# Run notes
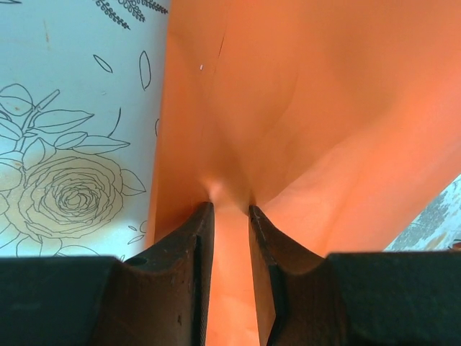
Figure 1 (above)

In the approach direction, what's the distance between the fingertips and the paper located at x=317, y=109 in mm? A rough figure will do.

Approximately 36 mm

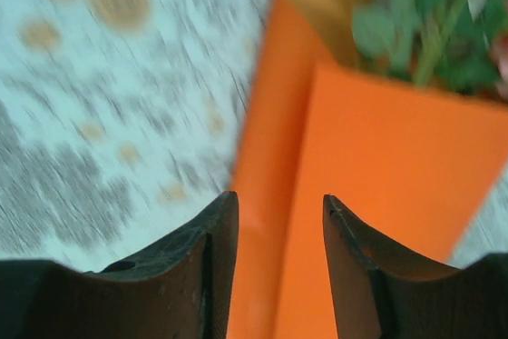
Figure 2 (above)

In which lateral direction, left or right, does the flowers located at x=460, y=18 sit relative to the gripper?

Right

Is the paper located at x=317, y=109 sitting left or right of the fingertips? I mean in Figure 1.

Right

